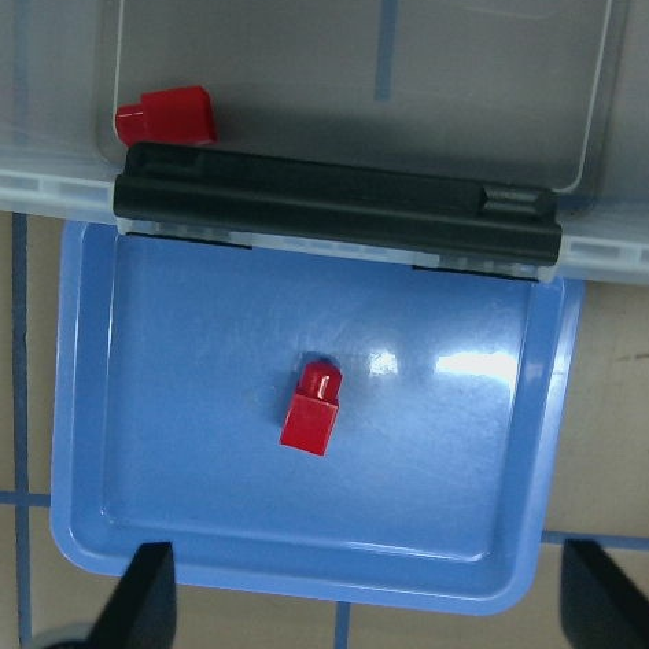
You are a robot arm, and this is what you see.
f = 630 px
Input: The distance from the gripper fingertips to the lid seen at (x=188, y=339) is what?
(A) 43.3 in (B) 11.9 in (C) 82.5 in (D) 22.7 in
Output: B
